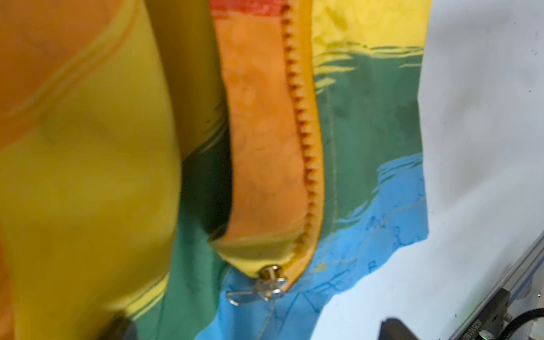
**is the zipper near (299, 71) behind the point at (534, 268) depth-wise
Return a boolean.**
false

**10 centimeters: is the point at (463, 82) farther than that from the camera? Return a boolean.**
true

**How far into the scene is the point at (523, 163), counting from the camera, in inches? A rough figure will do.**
15 inches or so.

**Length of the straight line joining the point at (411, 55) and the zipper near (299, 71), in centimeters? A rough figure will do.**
About 7 centimeters.

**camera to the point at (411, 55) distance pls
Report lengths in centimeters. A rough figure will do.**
The point at (411, 55) sits about 14 centimeters away.

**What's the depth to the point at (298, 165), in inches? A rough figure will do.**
I'd say 4 inches.

